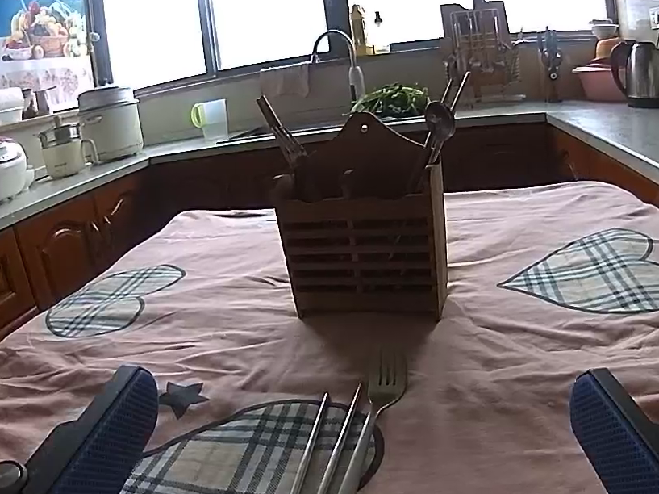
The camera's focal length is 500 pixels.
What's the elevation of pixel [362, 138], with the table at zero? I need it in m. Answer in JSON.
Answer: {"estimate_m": 0.155}
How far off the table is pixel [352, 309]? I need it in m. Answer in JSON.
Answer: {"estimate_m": 0.000}
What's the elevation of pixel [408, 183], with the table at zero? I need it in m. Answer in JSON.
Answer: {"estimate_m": 0.110}
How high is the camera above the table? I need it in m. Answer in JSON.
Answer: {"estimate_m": 0.219}
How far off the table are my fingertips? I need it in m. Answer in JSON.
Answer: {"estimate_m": 0.145}
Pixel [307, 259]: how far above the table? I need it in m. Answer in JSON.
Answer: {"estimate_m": 0.056}
